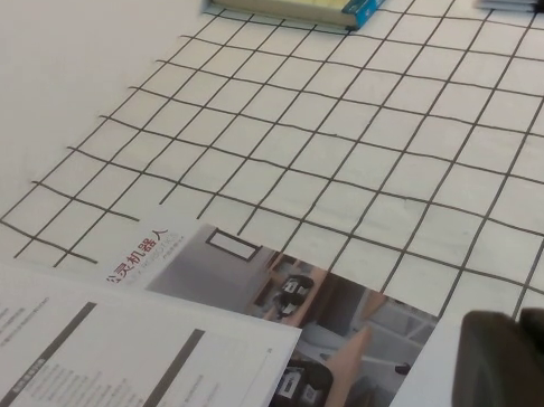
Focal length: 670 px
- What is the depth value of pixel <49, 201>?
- Close to 574 mm.
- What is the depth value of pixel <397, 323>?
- Close to 429 mm.
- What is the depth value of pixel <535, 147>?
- Close to 523 mm.
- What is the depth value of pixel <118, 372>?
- Close to 422 mm.
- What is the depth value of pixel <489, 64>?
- Close to 607 mm.
